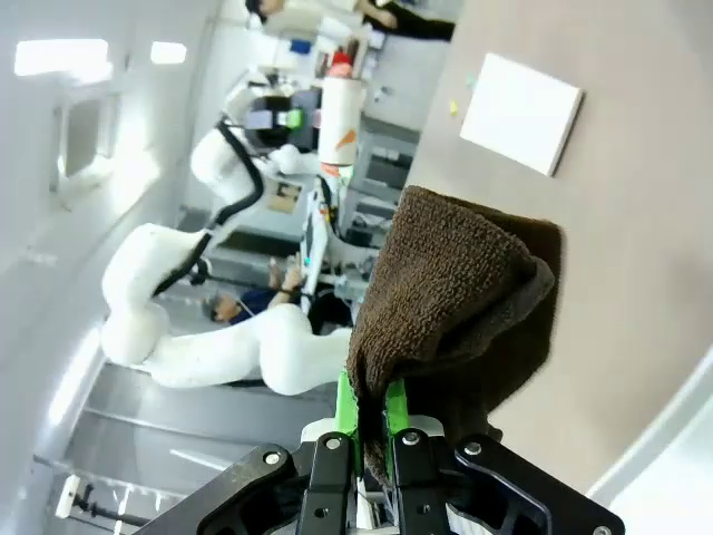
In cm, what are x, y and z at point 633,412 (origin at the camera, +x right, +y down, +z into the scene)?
(22.2, 11.1, 25.9)

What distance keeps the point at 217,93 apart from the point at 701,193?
17.431ft

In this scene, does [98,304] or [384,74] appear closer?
[98,304]

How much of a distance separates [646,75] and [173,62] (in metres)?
4.423

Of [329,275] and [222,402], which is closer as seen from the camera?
[329,275]

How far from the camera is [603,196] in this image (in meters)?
0.333

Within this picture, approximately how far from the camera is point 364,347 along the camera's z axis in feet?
0.404

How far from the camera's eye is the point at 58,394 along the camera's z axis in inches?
94.44

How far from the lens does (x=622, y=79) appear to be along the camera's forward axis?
0.307 metres

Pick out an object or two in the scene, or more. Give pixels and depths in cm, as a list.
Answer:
- cloth (451, 290): 11.1 cm

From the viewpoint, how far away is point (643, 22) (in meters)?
0.268

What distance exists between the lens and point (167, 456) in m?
2.715

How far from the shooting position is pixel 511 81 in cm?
39.9

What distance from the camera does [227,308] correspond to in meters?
3.016

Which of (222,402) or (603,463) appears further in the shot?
(222,402)

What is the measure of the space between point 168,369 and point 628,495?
741mm

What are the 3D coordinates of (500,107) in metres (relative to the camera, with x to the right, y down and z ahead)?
(0.164, -0.189, 0.416)

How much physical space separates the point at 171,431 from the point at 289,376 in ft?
9.298
